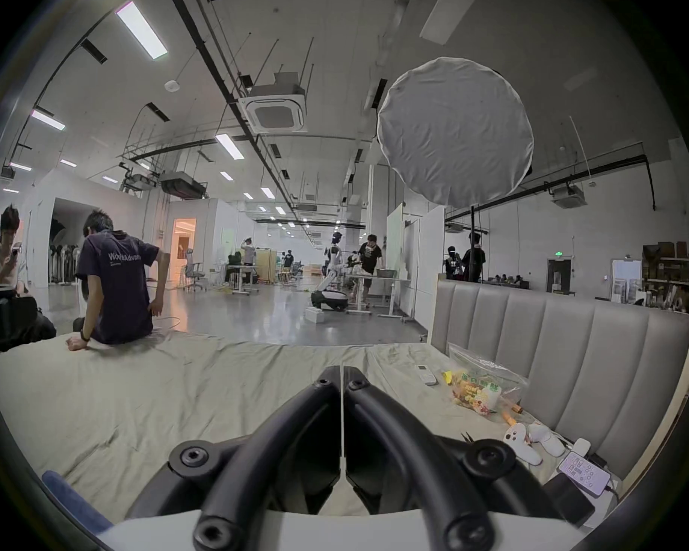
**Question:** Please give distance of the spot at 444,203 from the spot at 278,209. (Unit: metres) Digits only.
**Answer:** 7.10

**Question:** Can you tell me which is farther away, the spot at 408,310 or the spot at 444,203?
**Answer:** spot at 408,310

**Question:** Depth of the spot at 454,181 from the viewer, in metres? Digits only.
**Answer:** 0.99

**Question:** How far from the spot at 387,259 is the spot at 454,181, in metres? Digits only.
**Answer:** 3.58

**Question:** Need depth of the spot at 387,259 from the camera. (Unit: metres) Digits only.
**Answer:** 4.55

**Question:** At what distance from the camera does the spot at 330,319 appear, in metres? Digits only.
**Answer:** 3.49

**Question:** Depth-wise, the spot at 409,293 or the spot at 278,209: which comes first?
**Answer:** spot at 409,293

